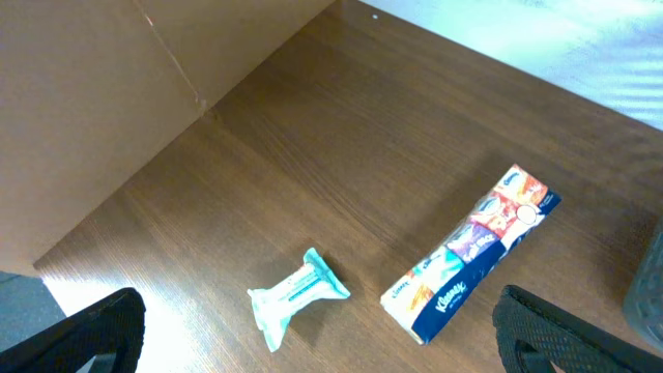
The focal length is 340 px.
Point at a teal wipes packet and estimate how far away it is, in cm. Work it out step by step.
Location: (312, 284)
Edge pixels: (257, 323), (330, 270)
Size in the image = sqrt((330 - 257)**2 + (323 - 270)**2) = 90 px
Real size ~ 11.5 cm
Depth = focal length * real size / size in the image = 340 * 11.5 / 90 = 43.4 cm
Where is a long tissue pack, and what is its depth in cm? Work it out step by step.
Location: (422, 299)
Edge pixels: (452, 233), (489, 270)
Size in the image = sqrt((489 - 452)**2 + (270 - 233)**2) = 52 px
Real size ~ 6.3 cm
Depth = focal length * real size / size in the image = 340 * 6.3 / 52 = 41.2 cm
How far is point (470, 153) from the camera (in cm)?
54.7
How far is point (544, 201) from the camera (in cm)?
44.0
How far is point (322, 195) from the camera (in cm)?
54.5
